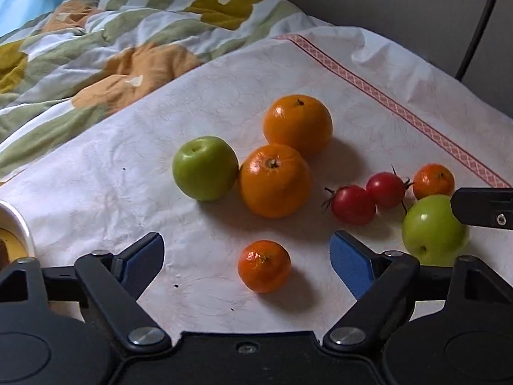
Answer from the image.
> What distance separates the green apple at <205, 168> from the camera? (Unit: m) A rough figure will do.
It's 0.26 m away.
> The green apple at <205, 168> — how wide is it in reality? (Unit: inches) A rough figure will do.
I'd estimate 2 in.
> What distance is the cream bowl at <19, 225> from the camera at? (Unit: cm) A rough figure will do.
Somewhere near 24 cm.
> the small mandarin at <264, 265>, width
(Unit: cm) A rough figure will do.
Around 4 cm across.
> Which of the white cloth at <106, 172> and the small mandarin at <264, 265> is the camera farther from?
The farther one is the white cloth.
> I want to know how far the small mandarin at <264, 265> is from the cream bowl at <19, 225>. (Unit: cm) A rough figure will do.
21 cm or so.
